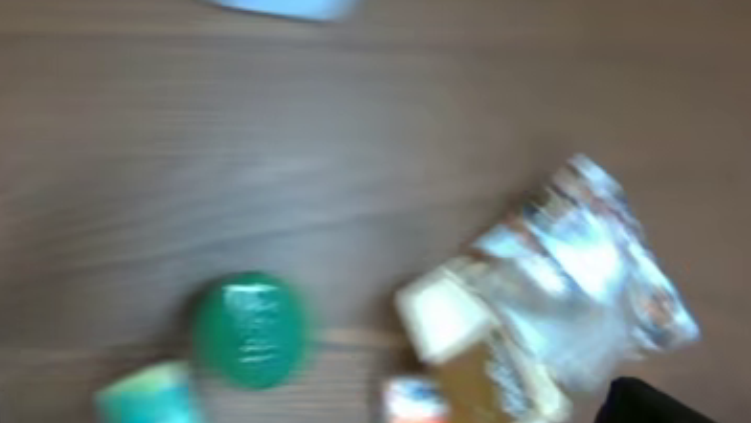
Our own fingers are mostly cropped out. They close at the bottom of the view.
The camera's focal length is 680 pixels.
What is the depth value of the teal packet at column 147, row 403? [cm] Reply in plain English.
Somewhere near 41.4 centimeters.
